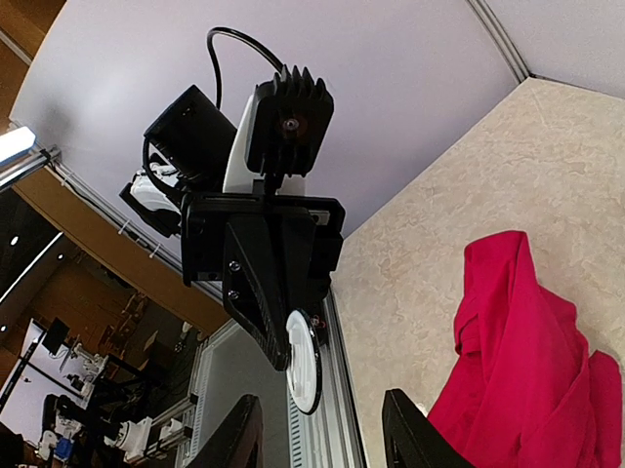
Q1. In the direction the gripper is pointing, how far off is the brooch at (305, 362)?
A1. approximately 28 mm

